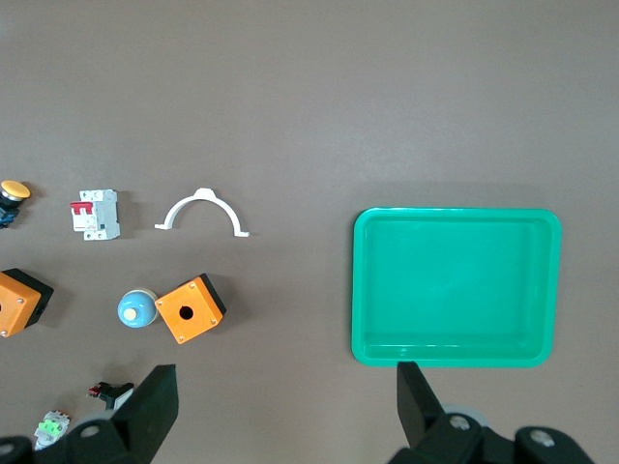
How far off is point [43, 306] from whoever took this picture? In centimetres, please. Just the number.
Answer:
62.8
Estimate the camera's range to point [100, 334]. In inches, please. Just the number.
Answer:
25.4
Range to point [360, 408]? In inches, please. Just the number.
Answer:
25.9
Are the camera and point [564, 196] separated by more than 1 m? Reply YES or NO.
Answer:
NO
